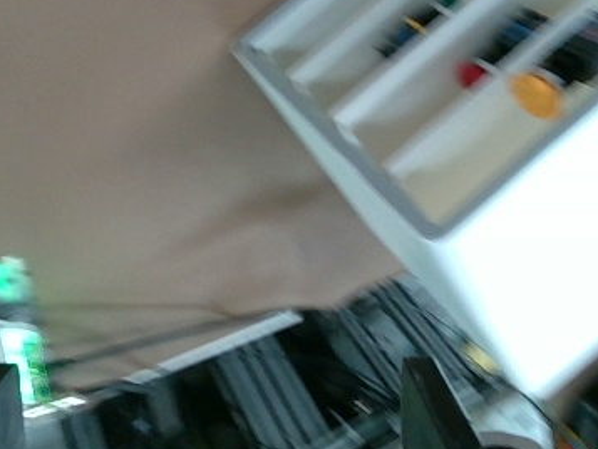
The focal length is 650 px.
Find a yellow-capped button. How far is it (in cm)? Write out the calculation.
Position in the image: (540, 96)
Endpoints: (515, 96), (563, 96)
Size in pixels = 563 - 515 = 48 px
True size ≈ 3.1 cm
Distance from the camera = focal length * true size / size in pixels = 650 * 3.1 / 48 = 42.0 cm
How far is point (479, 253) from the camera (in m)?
0.412
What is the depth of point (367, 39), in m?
0.545
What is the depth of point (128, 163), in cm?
62.2
